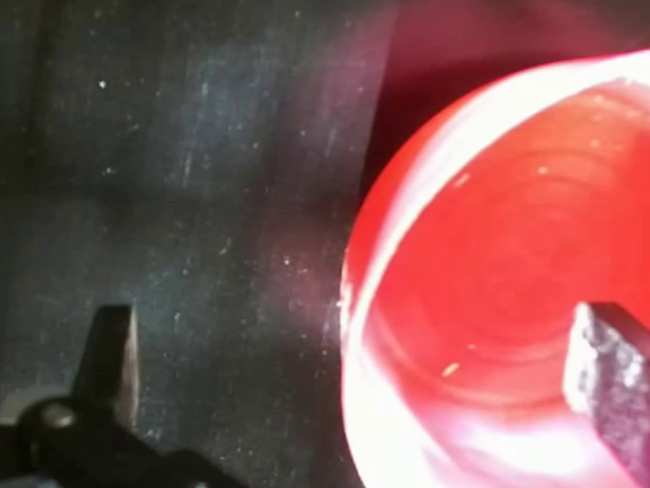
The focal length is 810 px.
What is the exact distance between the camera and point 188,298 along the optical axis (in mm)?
199

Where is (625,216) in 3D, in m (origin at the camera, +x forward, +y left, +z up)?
(0.213, -0.073, 0.007)

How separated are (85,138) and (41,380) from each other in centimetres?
6.5

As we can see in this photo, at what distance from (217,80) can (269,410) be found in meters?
0.089

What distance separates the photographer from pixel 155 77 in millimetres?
178

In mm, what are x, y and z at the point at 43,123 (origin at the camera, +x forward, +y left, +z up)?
(176, 63, 27)

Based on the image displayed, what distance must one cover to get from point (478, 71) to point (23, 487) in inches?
5.37

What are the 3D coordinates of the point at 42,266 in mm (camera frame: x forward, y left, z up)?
(188, 68, -5)

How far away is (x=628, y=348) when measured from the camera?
14.8 centimetres

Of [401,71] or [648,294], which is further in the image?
[648,294]

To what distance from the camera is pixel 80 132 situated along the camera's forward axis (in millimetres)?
178

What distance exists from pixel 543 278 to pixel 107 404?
12.8 cm

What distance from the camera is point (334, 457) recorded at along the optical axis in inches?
8.88

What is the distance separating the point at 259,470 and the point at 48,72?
11.9 centimetres

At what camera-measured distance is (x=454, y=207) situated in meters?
0.202

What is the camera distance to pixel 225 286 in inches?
7.87

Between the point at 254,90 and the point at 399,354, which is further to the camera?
the point at 399,354

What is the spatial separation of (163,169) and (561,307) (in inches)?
4.21

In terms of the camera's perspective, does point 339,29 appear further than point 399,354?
No

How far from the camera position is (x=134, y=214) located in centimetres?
18.8

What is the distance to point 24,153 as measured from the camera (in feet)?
0.582
